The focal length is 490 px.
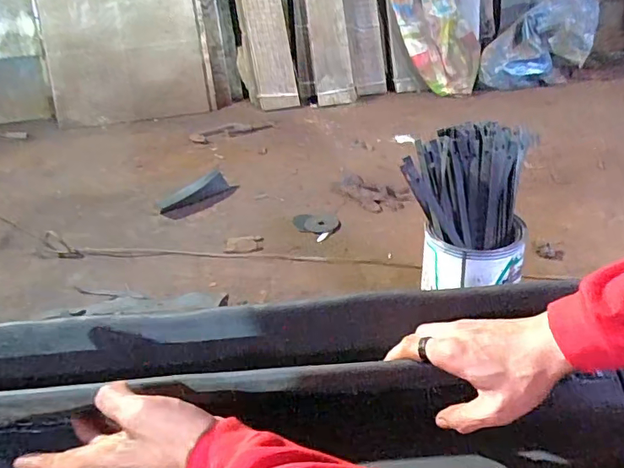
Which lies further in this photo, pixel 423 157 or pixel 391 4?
pixel 391 4

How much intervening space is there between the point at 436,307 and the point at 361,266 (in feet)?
1.995

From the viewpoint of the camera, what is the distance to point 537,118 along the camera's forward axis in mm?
1790

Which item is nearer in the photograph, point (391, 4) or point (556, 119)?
point (556, 119)

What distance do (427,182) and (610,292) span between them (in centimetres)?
47.9

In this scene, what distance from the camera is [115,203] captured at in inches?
56.89

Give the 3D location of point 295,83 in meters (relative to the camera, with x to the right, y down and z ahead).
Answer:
(-0.064, -0.624, 2.047)

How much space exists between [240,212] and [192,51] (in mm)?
1028

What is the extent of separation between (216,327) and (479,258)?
43.7cm

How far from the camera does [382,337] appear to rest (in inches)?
18.66

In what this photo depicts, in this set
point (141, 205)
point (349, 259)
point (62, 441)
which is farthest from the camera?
point (141, 205)

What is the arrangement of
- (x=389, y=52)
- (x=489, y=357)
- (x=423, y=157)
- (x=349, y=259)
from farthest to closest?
(x=389, y=52), (x=349, y=259), (x=423, y=157), (x=489, y=357)

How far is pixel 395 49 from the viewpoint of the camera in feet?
7.100

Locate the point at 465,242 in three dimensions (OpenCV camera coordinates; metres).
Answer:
(0.253, 0.015, 0.790)

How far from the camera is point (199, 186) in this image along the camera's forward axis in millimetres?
1392

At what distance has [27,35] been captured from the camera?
6.744 feet

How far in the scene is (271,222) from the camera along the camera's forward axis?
1.317 m

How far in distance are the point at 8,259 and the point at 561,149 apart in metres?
1.601

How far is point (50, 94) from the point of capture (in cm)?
212.2

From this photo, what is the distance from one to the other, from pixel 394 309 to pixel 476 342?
0.108m

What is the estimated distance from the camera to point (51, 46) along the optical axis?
205.6 cm

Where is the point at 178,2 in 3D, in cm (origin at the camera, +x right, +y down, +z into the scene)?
(-51.3, -89.8, 195.0)

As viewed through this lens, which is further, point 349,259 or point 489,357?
point 349,259
